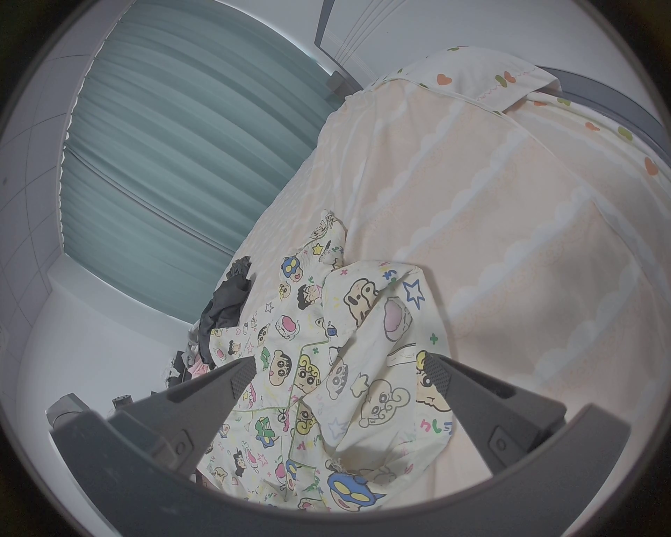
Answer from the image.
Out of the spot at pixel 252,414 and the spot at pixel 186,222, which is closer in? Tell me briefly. The spot at pixel 252,414, by the look of it.
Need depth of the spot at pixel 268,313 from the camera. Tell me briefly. 37.7 cm or so.
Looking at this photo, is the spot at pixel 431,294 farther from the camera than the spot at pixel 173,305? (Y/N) N
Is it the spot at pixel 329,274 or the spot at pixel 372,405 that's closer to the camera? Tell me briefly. The spot at pixel 372,405 sits closer.
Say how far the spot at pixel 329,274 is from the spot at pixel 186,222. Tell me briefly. About 180.1 cm apart.
